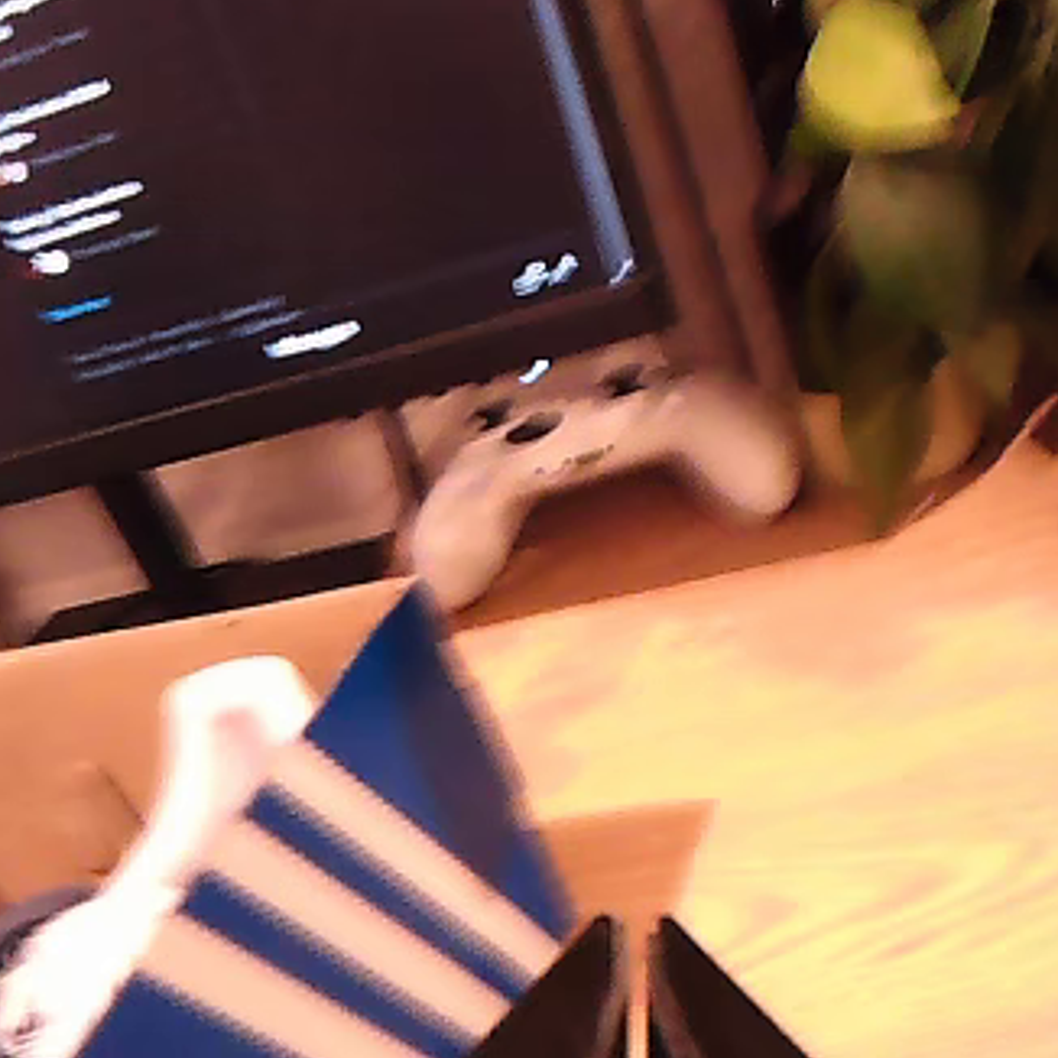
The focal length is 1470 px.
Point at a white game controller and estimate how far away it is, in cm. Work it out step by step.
Pixel: (592, 449)
Endpoints: (405, 527), (785, 415)
Size in pixels = √((785 − 405)² + (527 − 415)²) = 396 px
True size ≈ 15.9 cm
Depth = focal length × true size ÷ size in pixels = 1470 × 15.9 ÷ 396 = 59.0 cm
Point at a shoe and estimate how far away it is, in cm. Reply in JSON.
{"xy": [73, 968], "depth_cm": 26.2}
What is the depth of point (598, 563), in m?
0.593
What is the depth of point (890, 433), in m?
0.515
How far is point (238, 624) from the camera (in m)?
0.370
